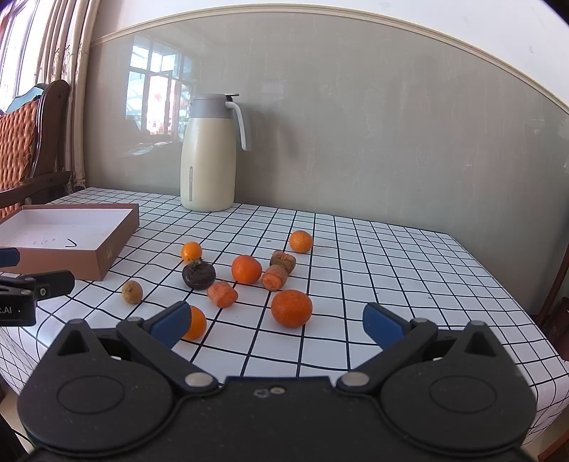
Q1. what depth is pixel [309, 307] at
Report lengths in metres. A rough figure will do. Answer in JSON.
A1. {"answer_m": 0.27}

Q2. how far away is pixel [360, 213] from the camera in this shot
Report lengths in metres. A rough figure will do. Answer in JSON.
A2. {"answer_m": 0.69}

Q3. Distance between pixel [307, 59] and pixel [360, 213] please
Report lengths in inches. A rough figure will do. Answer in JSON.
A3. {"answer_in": 17}

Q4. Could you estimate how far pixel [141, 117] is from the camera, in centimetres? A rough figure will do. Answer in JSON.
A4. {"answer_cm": 68}

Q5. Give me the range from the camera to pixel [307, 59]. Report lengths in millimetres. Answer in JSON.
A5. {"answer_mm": 563}

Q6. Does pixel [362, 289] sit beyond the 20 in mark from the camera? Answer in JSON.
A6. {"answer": false}

